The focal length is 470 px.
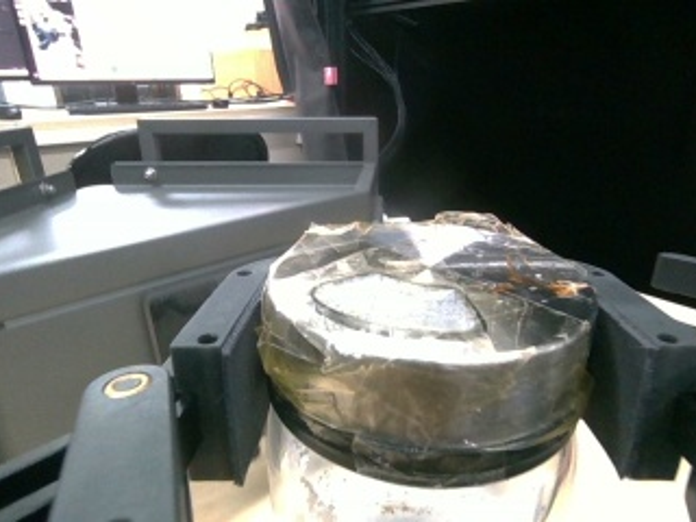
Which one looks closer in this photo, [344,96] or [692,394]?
[692,394]

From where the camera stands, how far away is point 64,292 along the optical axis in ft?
0.711

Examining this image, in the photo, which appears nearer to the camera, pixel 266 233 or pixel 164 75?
pixel 266 233

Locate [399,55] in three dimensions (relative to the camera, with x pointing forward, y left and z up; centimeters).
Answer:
(158.0, -17.3, 69.1)

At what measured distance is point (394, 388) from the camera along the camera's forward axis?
2.62 inches

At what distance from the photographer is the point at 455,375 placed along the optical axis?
65mm

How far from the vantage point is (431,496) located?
0.070 metres

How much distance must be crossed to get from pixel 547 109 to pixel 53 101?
1608mm

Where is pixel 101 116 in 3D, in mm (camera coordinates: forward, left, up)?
(1499, 766, 450)

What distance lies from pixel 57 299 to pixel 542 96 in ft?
3.871

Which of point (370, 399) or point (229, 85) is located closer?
point (370, 399)

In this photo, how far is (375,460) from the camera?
0.070 meters

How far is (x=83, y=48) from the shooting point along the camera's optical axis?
5.305 ft

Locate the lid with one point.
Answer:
(429,327)

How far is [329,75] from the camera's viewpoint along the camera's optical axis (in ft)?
5.074

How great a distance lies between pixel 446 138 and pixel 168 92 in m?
1.121

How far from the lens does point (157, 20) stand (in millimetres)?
1721

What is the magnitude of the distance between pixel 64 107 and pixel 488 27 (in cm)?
141.2
